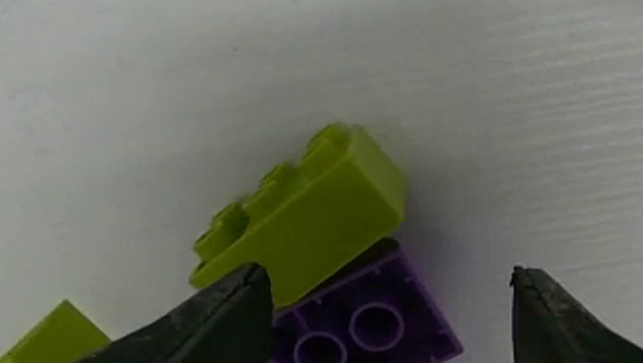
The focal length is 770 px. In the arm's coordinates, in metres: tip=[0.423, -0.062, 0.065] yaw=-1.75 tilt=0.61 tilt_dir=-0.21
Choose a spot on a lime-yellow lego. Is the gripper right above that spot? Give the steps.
Lime-yellow lego: at (304, 210)
Going straight down, the gripper lands at: (391, 237)
Gap right in the image ≈ -0.019 m
Gap up in the image ≈ 0.009 m
Image right, in the arm's axes = (cos(yaw), sin(yaw)) = (cos(-1.75), sin(-1.75)) = (-0.178, -0.984)
Image up, in the arm's axes = (-sin(yaw), cos(yaw)) = (0.984, -0.178)
Move = gap right × image right + gap up × image up = -0.019 × (-0.178, -0.984) + 0.009 × (0.984, -0.178) = (0.012, 0.017) m
Goal = tip + move = (0.423, -0.062) + (0.012, 0.017) = (0.435, -0.045) m
Length of the move = √(0.012² + 0.017²) = 0.021 m
Lined up (within 0.02 m)? 0.021 ≥ 0.02, so no
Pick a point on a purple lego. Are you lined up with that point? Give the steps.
Purple lego: at (363, 328)
Going straight down, the gripper lands at: (391, 237)
Gap right in the image ≈ -0.008 m
Gap up in the image ≈ -0.025 m
Image right, in the arm's axes = (cos(yaw), sin(yaw)) = (cos(-1.75), sin(-1.75)) = (-0.178, -0.984)
Image up, in the arm's axes = (-sin(yaw), cos(yaw)) = (0.984, -0.178)
Move = gap right × image right + gap up × image up = -0.008 × (-0.178, -0.984) + (-0.025) × (0.984, -0.178) = (-0.023, 0.012) m
Goal = tip + move = (0.423, -0.062) + (-0.023, 0.012) = (0.400, -0.050) m
Length of the move = √((-0.023)² + 0.012²) = 0.026 m
Lined up (within 0.02 m)? 0.026 ≥ 0.02, so no
